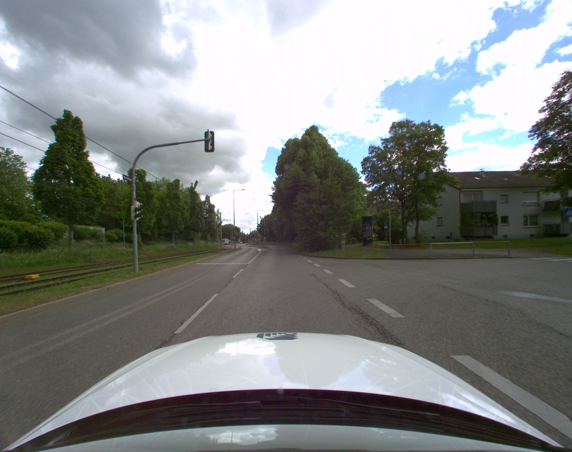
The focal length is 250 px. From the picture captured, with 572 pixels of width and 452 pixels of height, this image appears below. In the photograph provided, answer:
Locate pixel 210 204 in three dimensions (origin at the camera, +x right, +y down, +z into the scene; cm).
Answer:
(-1816, -487, 5846)

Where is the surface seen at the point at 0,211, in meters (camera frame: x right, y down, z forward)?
(-43.82, -2.24, 36.01)

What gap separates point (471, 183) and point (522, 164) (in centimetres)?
468

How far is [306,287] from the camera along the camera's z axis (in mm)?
7804

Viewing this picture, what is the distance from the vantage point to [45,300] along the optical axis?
566cm

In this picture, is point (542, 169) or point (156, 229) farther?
point (156, 229)

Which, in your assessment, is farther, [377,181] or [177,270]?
[377,181]

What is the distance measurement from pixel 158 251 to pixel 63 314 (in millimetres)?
28287

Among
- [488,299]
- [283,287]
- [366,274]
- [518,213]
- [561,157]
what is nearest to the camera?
[488,299]

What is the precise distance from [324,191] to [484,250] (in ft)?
48.4

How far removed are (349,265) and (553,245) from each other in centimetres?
2182

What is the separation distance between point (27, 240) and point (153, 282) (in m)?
19.5

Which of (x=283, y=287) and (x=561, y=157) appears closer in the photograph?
(x=283, y=287)

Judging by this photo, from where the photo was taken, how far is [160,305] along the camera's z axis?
5.81m

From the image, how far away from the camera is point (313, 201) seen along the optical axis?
26302 mm

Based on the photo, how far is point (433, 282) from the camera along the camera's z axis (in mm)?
8559

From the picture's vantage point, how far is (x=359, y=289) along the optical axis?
288 inches

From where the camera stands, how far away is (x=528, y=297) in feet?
21.1

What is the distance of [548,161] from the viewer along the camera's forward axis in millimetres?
27079

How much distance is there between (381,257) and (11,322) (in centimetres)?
1888

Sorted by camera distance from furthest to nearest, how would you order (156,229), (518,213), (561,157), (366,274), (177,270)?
(156,229)
(518,213)
(561,157)
(177,270)
(366,274)

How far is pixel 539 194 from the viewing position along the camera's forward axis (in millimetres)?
31121

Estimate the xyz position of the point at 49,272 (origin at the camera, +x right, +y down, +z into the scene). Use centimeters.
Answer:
(-1398, 268, 1379)
